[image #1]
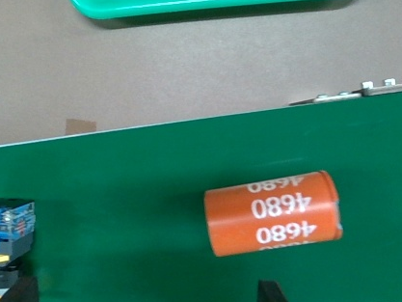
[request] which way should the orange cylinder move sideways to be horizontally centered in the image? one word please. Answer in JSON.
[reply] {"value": "left"}
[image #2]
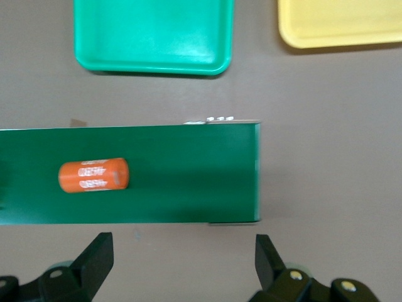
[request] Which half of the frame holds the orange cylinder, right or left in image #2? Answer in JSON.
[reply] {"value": "left"}
